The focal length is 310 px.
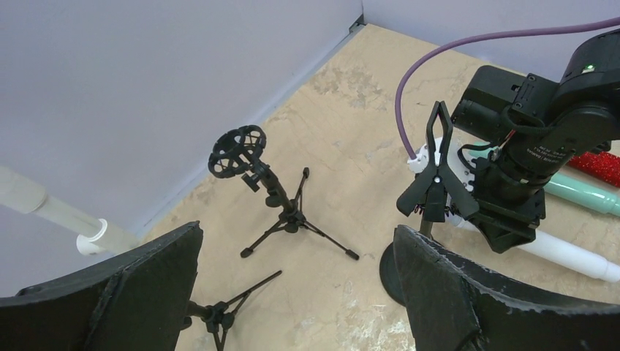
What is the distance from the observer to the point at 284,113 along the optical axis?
2.296ft

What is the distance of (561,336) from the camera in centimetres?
5.0

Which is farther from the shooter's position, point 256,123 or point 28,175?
point 256,123

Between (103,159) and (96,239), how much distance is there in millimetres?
166

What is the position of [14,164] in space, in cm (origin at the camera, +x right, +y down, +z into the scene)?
(-42.3, -2.0, 43.7)

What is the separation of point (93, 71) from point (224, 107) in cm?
24.0

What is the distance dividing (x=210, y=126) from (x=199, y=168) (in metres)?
0.10

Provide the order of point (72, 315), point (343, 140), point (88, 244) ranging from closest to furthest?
1. point (72, 315)
2. point (88, 244)
3. point (343, 140)

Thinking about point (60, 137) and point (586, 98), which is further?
point (60, 137)

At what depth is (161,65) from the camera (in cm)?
51.6

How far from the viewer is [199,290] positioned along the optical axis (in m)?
0.53

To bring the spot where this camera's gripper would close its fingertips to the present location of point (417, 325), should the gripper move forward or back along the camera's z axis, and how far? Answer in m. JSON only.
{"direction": "back", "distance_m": 0.034}

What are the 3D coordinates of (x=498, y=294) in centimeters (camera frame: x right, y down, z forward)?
(4.1, 2.6, 7.0)

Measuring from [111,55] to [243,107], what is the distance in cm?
26.9

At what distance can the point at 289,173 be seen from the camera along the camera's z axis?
616 millimetres

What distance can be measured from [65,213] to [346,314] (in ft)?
1.29

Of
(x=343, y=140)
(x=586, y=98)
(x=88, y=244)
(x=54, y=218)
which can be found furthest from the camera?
(x=343, y=140)

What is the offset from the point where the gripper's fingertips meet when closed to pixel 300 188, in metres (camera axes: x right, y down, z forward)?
(-0.017, -0.007, 0.403)

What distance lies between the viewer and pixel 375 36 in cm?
76.6

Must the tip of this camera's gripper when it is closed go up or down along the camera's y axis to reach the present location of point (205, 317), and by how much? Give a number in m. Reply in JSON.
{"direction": "down", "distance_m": 0.166}

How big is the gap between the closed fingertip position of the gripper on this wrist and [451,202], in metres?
0.13

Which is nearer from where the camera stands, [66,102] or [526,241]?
[526,241]

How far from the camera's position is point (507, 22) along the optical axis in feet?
1.95

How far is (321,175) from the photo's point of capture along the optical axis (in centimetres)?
59.7

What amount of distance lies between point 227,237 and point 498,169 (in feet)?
1.46

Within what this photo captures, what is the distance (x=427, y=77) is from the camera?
66.1cm

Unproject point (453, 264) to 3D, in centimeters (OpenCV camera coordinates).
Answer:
(4.1, 2.6, 9.3)
